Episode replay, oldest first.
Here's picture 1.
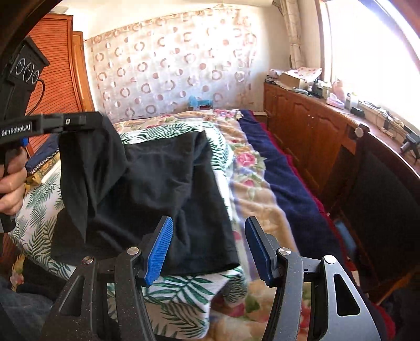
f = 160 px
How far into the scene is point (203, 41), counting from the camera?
56.1 inches.

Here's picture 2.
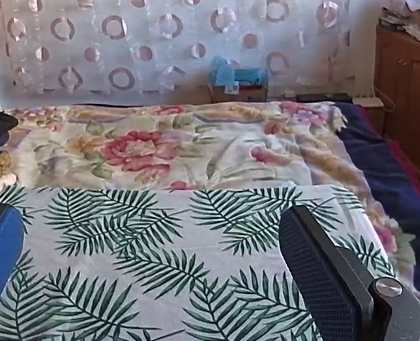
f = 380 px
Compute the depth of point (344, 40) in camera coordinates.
77.9 inches.

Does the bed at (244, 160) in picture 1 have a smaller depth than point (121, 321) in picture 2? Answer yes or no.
No.

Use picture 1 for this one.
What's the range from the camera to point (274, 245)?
3.1 inches.

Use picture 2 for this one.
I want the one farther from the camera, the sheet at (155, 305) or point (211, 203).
Point (211, 203).

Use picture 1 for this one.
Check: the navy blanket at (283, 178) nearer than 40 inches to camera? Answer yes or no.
Yes.

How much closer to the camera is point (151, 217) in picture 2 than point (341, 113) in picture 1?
13.1 inches.

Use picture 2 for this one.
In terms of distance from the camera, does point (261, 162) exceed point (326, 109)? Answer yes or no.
No.

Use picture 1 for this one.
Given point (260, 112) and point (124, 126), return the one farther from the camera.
Point (260, 112).

